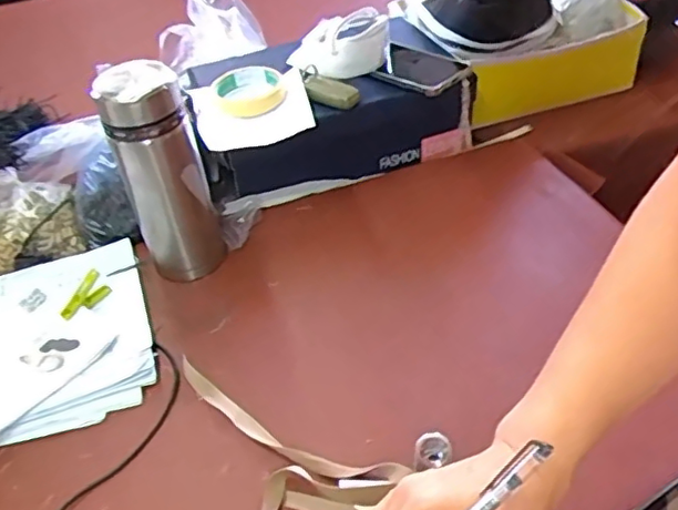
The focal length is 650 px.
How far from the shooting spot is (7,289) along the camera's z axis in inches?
28.17

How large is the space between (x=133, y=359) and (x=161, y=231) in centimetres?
14.7

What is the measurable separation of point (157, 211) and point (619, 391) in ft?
1.543

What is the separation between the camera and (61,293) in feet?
2.332

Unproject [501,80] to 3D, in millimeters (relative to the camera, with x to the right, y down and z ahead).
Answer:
(211, -227, 849)

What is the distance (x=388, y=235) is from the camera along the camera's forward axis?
76.3 cm

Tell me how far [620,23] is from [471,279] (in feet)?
1.526

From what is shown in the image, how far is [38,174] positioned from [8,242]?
0.158 metres

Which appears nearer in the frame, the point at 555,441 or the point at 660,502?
the point at 555,441

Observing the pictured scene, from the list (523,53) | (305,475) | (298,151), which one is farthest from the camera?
(523,53)

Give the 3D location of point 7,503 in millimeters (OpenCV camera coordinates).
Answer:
(-277, 208, 545)

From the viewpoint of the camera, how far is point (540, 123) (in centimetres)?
89.8

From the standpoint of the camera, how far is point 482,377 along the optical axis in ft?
1.915

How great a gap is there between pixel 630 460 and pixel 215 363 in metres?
0.372

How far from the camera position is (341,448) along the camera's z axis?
1.788 ft

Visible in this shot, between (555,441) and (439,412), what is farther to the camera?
(439,412)

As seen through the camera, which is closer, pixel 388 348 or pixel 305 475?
pixel 305 475

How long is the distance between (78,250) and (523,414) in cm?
57.4

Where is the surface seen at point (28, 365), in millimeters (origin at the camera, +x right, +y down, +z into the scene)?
(-305, 108, 642)

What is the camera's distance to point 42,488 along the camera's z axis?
548mm

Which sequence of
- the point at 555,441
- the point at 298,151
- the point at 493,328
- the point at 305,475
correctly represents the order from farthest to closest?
the point at 298,151 → the point at 493,328 → the point at 305,475 → the point at 555,441

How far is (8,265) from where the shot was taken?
29.54 inches

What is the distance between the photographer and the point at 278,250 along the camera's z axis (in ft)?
2.419
